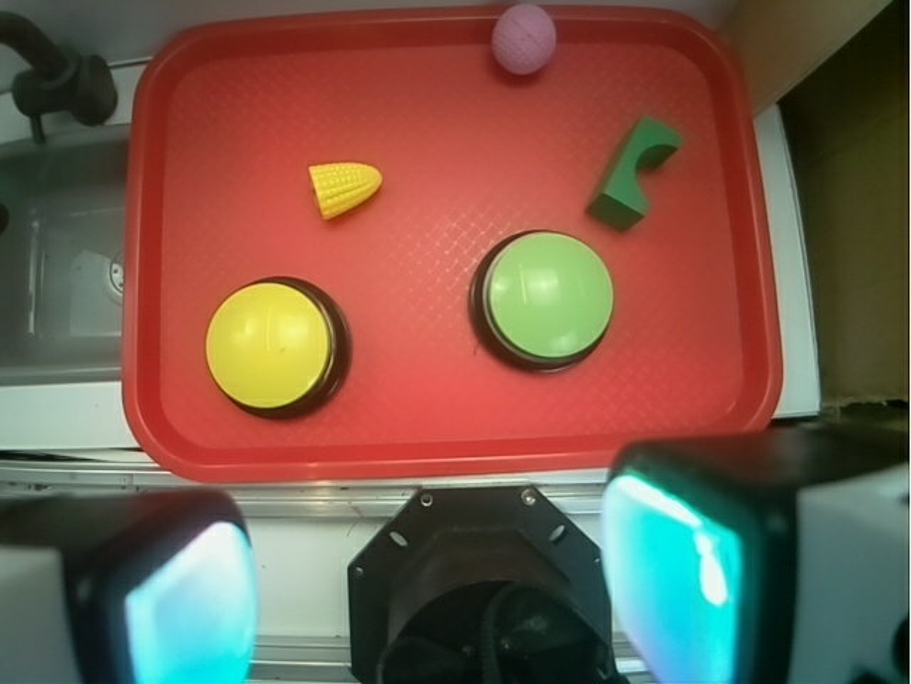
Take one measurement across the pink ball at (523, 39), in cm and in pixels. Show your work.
Actual size ≈ 4.2 cm
Edge pixels: (491, 39), (555, 39)
Size in the image = 555 − 491 = 64 px
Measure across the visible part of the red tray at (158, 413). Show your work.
Actual size ≈ 43.0 cm
Edge pixels: (126, 255), (766, 228)
Size in the image = √((766 − 126)² + (255 − 228)²) = 641 px
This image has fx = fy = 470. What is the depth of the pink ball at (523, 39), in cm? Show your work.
Distance from the camera = focal length × actual size / size in the image = 470 × 4.2 / 64 = 30.8 cm
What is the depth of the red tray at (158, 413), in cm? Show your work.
Distance from the camera = focal length × actual size / size in the image = 470 × 43.0 / 641 = 31.5 cm
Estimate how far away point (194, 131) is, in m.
0.32
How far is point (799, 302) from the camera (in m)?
0.33
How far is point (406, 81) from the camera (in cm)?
32.2
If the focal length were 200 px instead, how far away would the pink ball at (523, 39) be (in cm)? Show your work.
Distance from the camera = focal length × actual size / size in the image = 200 × 4.2 / 64 = 13.1 cm
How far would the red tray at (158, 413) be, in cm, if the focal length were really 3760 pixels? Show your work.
Distance from the camera = focal length × actual size / size in the image = 3760 × 43.0 / 641 = 252.2 cm
